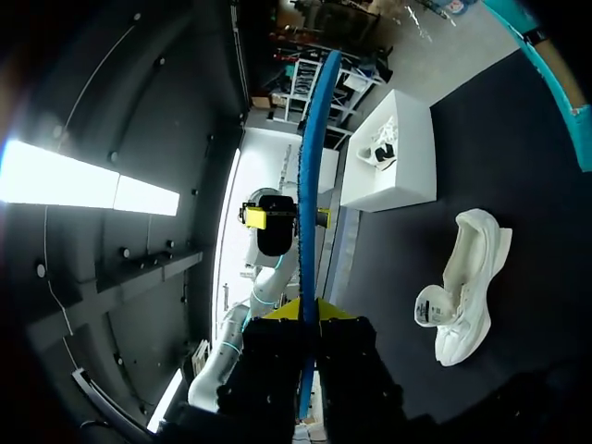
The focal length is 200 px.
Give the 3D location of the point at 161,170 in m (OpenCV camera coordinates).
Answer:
(-2.624, -1.006, 2.583)

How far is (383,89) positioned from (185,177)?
4.199 m

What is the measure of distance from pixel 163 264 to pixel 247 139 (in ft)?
11.819

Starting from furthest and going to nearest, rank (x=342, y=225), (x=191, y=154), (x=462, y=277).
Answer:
(x=191, y=154)
(x=342, y=225)
(x=462, y=277)

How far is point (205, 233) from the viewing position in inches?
171.93

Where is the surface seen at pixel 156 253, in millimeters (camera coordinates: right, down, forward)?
(-2893, 496, 2806)

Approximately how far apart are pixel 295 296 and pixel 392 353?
410.0cm

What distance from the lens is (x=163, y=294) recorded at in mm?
3081

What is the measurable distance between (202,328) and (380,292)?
18.440 ft

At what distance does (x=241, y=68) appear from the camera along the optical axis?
2883mm

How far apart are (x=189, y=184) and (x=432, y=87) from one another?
472.5 cm

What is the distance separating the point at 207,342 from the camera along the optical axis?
400.4 cm

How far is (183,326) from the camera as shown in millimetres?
3919

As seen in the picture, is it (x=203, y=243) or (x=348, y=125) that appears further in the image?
(x=203, y=243)

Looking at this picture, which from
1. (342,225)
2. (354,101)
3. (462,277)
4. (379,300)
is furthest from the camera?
(354,101)

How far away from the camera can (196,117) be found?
313.6 cm

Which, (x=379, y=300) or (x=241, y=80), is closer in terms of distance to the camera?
(x=379, y=300)

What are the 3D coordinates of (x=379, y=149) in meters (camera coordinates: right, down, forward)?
(0.242, -0.273, 0.609)

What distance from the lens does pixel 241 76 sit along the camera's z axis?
3.119 m

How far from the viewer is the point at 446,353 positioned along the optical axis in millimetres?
229

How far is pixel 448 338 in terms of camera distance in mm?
235

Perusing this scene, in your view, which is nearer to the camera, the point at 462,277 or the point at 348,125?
the point at 462,277

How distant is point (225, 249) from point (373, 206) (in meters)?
4.549
